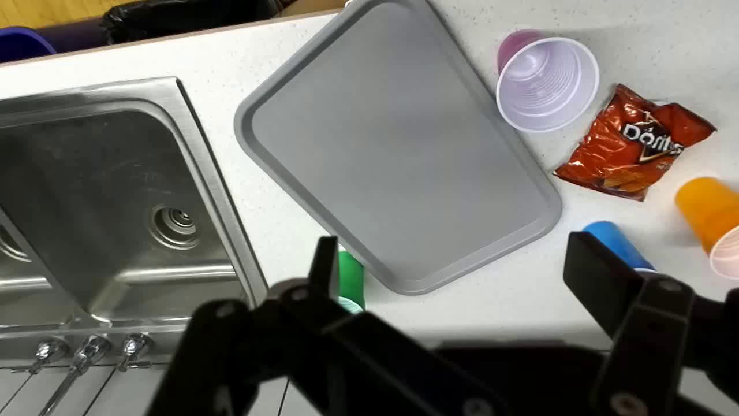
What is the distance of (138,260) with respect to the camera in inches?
35.76

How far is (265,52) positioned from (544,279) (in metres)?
0.542

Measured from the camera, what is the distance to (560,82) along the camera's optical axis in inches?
17.86

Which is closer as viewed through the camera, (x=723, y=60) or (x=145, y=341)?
(x=723, y=60)

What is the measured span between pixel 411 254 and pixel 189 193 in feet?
1.436

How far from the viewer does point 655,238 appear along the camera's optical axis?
24.57 inches

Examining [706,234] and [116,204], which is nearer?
[706,234]

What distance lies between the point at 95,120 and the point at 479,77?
58.5 cm

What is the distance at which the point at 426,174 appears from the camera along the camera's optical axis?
0.592m

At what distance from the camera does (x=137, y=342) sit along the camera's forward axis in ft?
2.906

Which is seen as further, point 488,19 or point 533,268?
point 533,268

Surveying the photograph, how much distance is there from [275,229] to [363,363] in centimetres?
60.9

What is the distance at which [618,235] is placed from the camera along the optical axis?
593mm

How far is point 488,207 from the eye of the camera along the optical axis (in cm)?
61.4

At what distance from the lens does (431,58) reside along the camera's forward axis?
50.2cm

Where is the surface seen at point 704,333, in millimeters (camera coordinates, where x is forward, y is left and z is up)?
(108, -85, -33)

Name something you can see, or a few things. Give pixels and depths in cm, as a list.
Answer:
- chip bag [638, 145]: 49.6 cm
- tray [398, 145]: 57.0 cm

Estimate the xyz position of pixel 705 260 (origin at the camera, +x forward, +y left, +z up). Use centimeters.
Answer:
(63.9, -50.3, -8.7)
